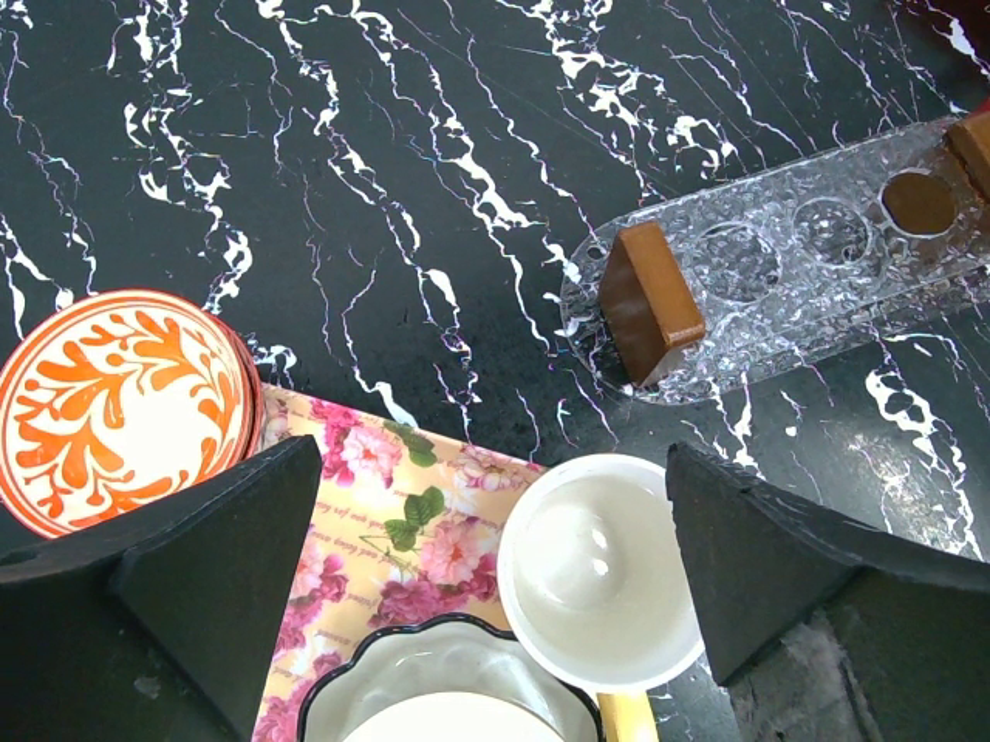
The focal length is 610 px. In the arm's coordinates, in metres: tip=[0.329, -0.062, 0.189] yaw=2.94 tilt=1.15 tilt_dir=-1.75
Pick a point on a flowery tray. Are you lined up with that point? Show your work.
Flowery tray: pixel (413, 503)
Going straight down, the gripper lands at: (504, 507)
Error right in the image ≈ -0.047 m
Error up in the image ≈ 0.003 m
Image right, in the arm's axes = (cos(yaw), sin(yaw)) = (cos(2.94), sin(2.94)) = (-0.980, 0.200)
Image up, in the arm's axes = (-sin(yaw), cos(yaw)) = (-0.200, -0.980)
Move = error right * image right + error up * image up = -0.047 * (-0.980, 0.200) + 0.003 * (-0.200, -0.980) = (0.045, -0.012) m
Target = tip + move = (0.329, -0.062) + (0.045, -0.012) = (0.374, -0.074) m
Length of the move = sqrt(0.045^2 + (-0.012)^2) = 0.047 m
Lined up (within 0.02 m)? 0.047 >= 0.02, so no
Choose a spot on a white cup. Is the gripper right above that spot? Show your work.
White cup: pixel (593, 580)
Going straight down, the gripper lands at: (504, 507)
Error right in the image ≈ 0.043 m
Error up in the image ≈ -0.034 m
Image right, in the arm's axes = (cos(yaw), sin(yaw)) = (cos(2.94), sin(2.94)) = (-0.980, 0.200)
Image up, in the arm's axes = (-sin(yaw), cos(yaw)) = (-0.200, -0.980)
Move = error right * image right + error up * image up = 0.043 * (-0.980, 0.200) + (-0.034) * (-0.200, -0.980) = (-0.035, 0.042) m
Target = tip + move = (0.329, -0.062) + (-0.035, 0.042) = (0.294, -0.020) m
Length of the move = sqrt((-0.035)^2 + 0.042^2) = 0.055 m
Lined up (within 0.02 m)? 0.055 >= 0.02, so no
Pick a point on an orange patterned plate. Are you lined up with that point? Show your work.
Orange patterned plate: pixel (126, 401)
Going straight down, the gripper lands at: (504, 507)
Error right in the image ≈ -0.192 m
Error up in the image ≈ 0.047 m
Image right, in the arm's axes = (cos(yaw), sin(yaw)) = (cos(2.94), sin(2.94)) = (-0.980, 0.200)
Image up, in the arm's axes = (-sin(yaw), cos(yaw)) = (-0.200, -0.980)
Move = error right * image right + error up * image up = -0.192 * (-0.980, 0.200) + 0.047 * (-0.200, -0.980) = (0.179, -0.084) m
Target = tip + move = (0.329, -0.062) + (0.179, -0.084) = (0.508, -0.146) m
Length of the move = sqrt(0.179^2 + (-0.084)^2) = 0.198 m
Lined up (within 0.02 m)? 0.198 >= 0.02, so no
